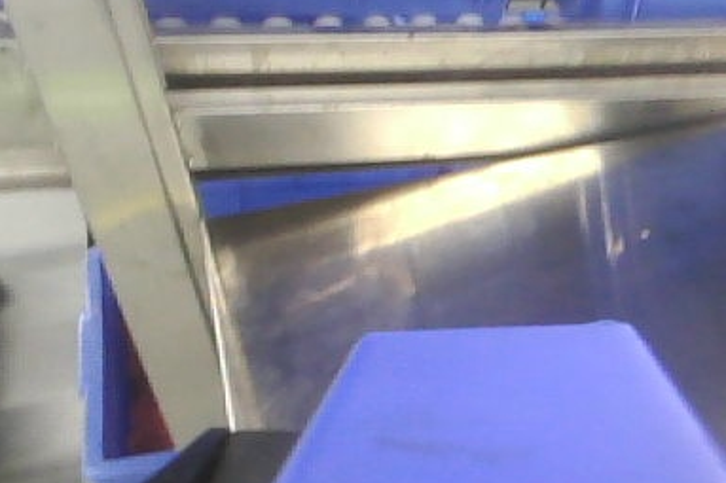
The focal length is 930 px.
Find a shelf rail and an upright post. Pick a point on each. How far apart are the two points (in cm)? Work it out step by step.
Shelf rail: at (533, 59), depth ≈ 65.1 cm
Upright post: at (88, 182), depth ≈ 53.7 cm
Gap across the image ≈ 27.8 cm
Depth gap = 65.1 - 53.7 = 11.4 cm
Straight-line distance = sqrt(gap across the image^2 + depth gap^2) = sqrt(27.8^2 + 11.4^2) = 30.0 cm
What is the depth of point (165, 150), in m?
0.54
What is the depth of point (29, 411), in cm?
145.3
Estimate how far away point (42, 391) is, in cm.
149.0
